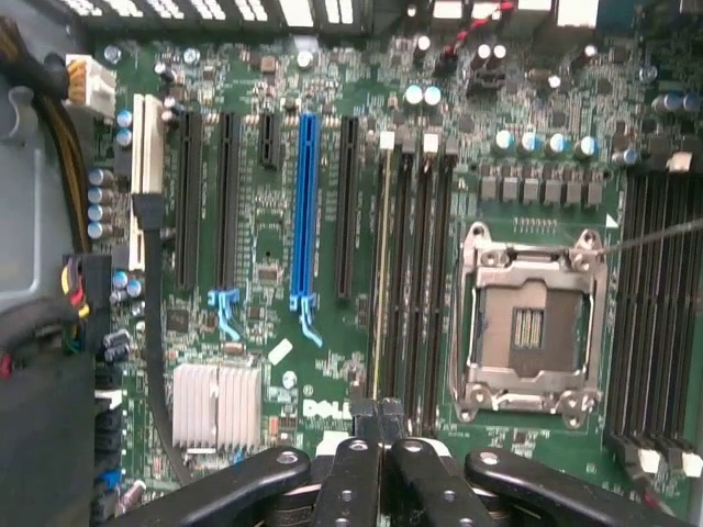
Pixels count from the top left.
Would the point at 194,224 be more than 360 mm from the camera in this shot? No.
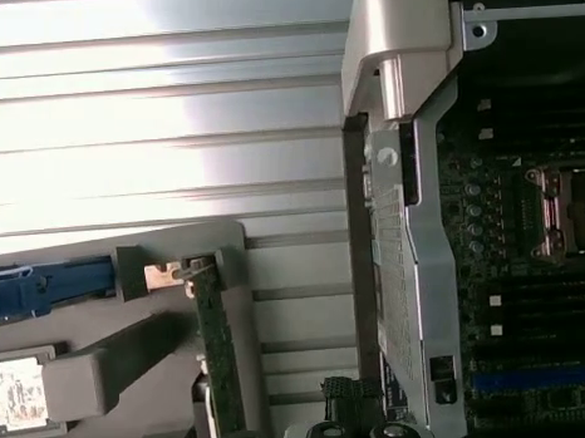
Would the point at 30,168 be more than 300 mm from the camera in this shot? Yes.
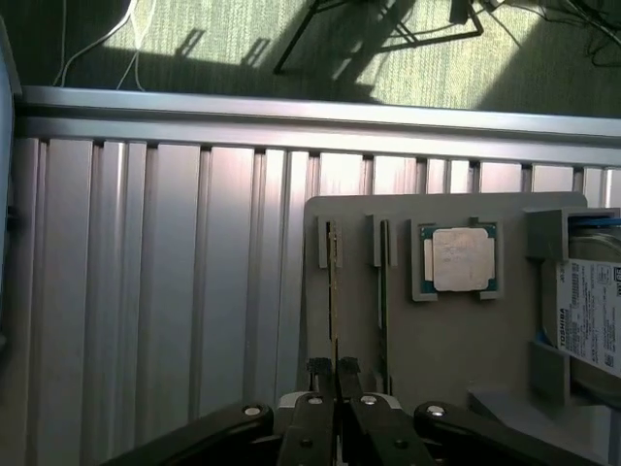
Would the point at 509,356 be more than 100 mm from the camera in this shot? Yes.
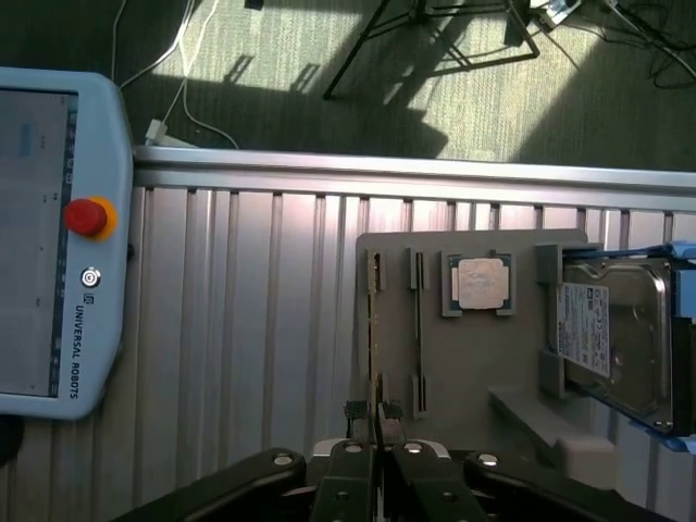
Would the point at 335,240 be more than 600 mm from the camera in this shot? No.
